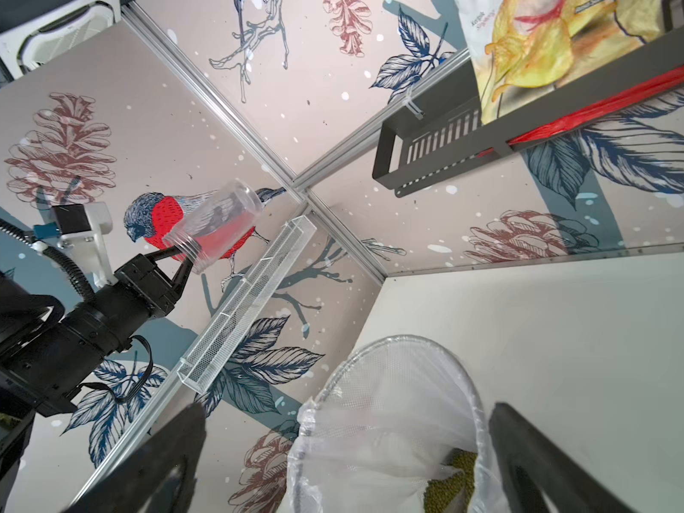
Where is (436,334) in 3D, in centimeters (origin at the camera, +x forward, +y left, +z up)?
(67.8, -22.4, -17.2)

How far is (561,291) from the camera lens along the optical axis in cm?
53.4

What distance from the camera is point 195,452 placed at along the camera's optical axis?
0.310 feet

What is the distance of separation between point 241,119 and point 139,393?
662 mm

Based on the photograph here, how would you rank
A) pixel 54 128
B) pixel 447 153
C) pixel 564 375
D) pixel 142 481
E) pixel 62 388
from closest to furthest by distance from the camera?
1. pixel 142 481
2. pixel 62 388
3. pixel 447 153
4. pixel 564 375
5. pixel 54 128

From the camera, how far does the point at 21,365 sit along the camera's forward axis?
0.259 meters

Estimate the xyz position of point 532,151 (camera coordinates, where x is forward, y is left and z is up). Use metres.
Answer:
(0.494, -0.330, 0.171)

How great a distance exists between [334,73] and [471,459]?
679 mm

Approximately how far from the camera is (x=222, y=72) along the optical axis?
69.9cm

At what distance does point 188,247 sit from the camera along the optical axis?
15.16 inches

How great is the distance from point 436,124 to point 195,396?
0.750 metres

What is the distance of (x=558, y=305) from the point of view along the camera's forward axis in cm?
52.2

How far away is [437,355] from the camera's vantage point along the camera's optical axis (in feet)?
1.049

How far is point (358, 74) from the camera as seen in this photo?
54.7 cm

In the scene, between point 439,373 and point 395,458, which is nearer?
point 439,373

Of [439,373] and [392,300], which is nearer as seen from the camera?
[439,373]

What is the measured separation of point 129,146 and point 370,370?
699 mm
